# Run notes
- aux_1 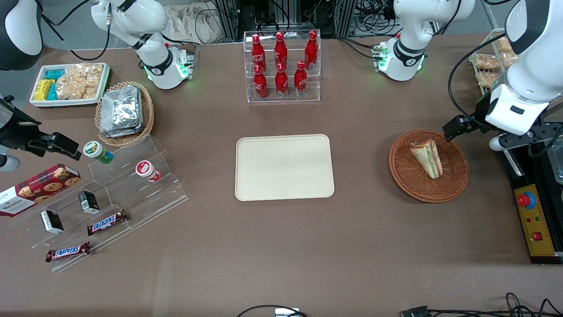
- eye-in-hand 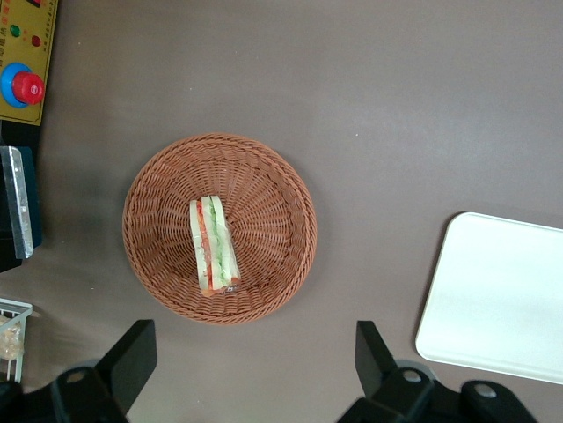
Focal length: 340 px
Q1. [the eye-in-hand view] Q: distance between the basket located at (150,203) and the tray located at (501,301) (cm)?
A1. 59.9

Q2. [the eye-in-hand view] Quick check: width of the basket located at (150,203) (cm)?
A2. 29.1

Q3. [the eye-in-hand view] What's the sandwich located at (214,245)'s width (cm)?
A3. 5.1

